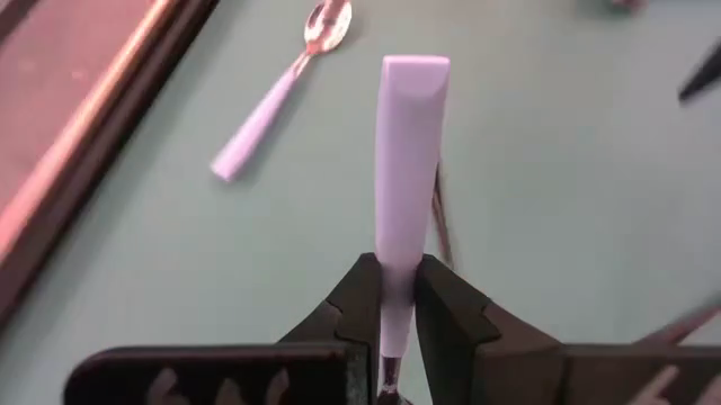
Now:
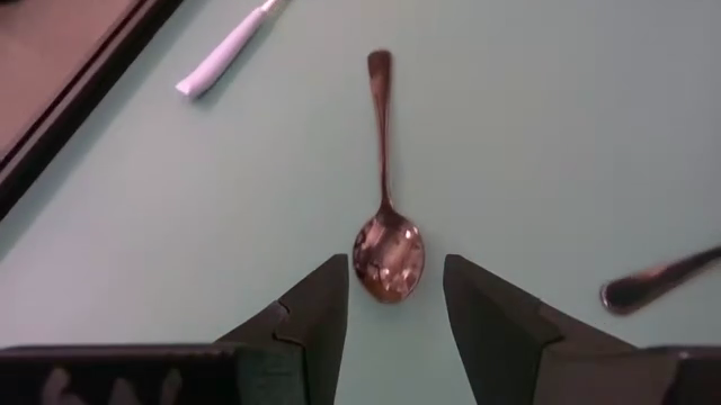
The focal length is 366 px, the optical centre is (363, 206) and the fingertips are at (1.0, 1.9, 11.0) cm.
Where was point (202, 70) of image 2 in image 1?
[237, 147]
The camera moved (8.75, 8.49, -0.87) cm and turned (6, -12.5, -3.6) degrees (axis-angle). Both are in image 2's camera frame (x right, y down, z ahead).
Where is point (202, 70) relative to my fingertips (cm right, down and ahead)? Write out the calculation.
Match in image 1: (237, 147)
Lens distortion: small
With the camera's turn undone = (237, 147) rotated by (-6, 12.5, 3.6) degrees = (325, 183)
Shift in x = 325 - 202 = 123 px
Pixels from centre = 325 - 363 = -38 px
Depth = (focal length * move right - pixels from centre * move ahead) / shift = (366 * 8.75 - (-38) * (-0.87)) / 123 = (3202.5 - 33.06) / 123 = 3169.44 / 123 = 25.8 cm
Right of the camera: about -11.5 cm
Down from the camera: about -9.7 cm
From the fingertips = (right, down, depth) - fingertips = (-11.5, -9.7, 25.8) - (1.0, 1.9, 11.0) = (-12.5, -11.6, 14.8) cm
Between the fingers? no
